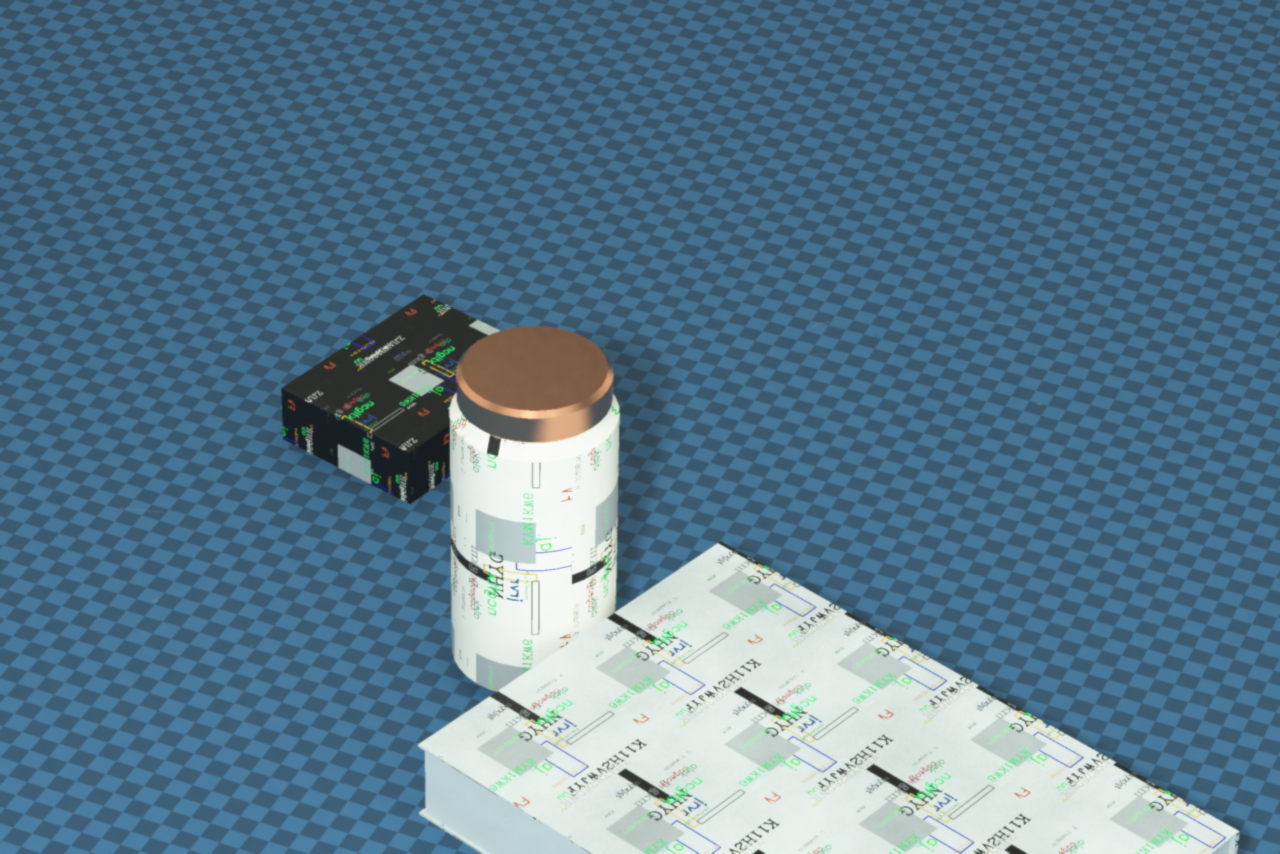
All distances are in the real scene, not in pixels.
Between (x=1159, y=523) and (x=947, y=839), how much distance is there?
0.259m

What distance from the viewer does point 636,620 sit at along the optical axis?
1659mm

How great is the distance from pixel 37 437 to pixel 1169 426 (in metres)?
0.476

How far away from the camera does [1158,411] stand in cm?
183.4

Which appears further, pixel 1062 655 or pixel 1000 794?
pixel 1062 655

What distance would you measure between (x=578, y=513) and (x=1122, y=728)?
0.754 feet

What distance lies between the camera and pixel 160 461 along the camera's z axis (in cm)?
179.2

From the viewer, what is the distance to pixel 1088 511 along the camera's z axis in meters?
1.777

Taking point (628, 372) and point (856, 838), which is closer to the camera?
point (856, 838)

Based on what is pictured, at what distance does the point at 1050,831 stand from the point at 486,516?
24.1 cm

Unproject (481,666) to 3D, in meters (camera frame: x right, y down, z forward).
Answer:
(-0.061, 0.092, 1.664)

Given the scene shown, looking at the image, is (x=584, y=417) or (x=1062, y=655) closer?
(x=584, y=417)

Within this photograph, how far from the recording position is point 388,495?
1.776 meters

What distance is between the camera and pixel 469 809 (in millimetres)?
1595

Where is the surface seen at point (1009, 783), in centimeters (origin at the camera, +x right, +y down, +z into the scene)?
(13.6, 13.1, 158.5)

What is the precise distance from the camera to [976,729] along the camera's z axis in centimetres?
161.0

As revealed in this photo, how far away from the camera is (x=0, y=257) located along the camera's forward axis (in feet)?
6.273
